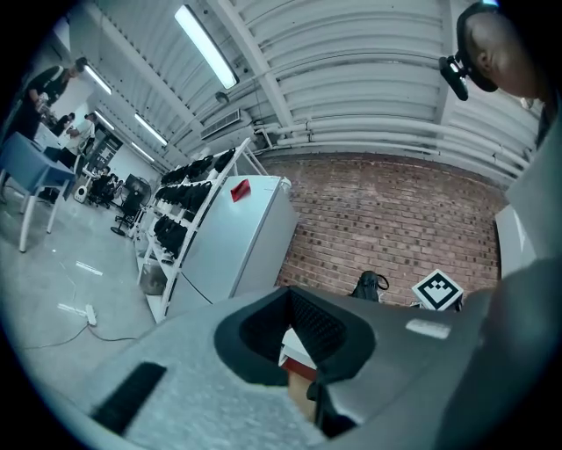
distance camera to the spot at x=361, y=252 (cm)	99.6
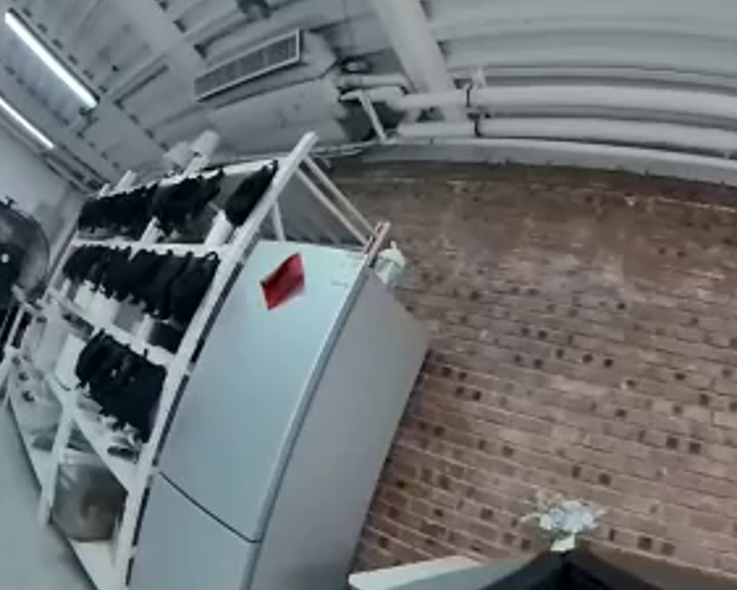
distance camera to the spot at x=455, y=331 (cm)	168.6
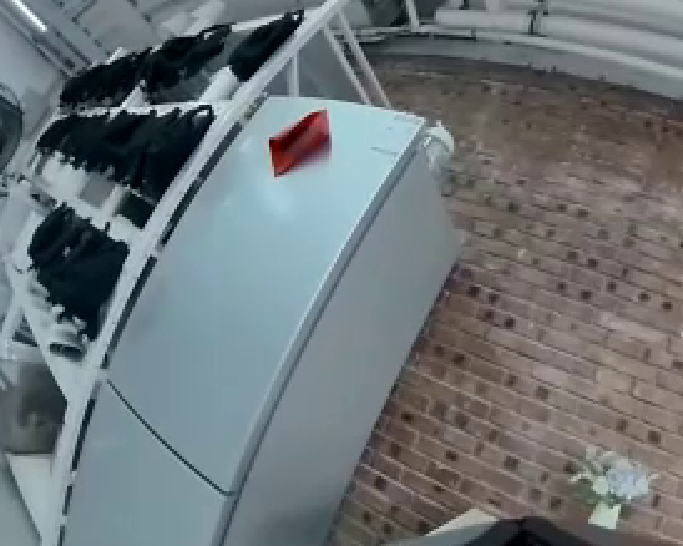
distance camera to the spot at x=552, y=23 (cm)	130.8
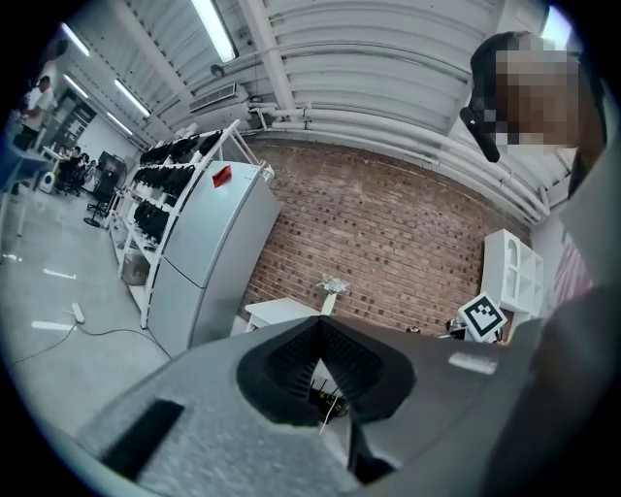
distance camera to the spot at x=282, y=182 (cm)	159.7
